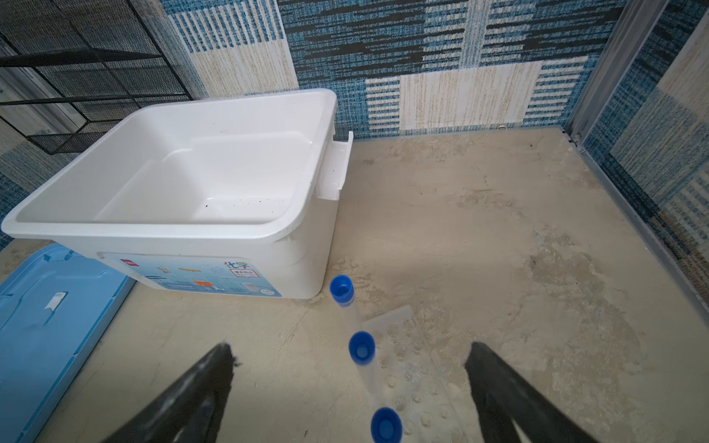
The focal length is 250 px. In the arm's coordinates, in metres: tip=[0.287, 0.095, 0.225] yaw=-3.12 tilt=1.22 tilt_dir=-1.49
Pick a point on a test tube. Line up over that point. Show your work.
Test tube: at (387, 429)
Going straight down, the gripper lands at: (380, 426)
Offset right in the image ~ 0.012 m
Offset up in the image ~ -0.015 m
Image right, in the arm's axes = (cos(yaw), sin(yaw)) = (cos(-3.12), sin(-3.12)) = (-1.000, -0.022)
Image up, in the arm's axes = (-sin(yaw), cos(yaw)) = (0.022, -1.000)
Move = offset right * image right + offset up * image up = 0.012 * (-1.000, -0.022) + (-0.015) * (0.022, -1.000) = (-0.012, 0.015) m
New position = tip + move = (0.287, 0.095) + (-0.012, 0.015) = (0.275, 0.110) m
Length of the move = sqrt((-0.012)**2 + 0.015**2) = 0.019 m
Already lined up (within 0.02 m)? 0.019 < 0.02, so yes
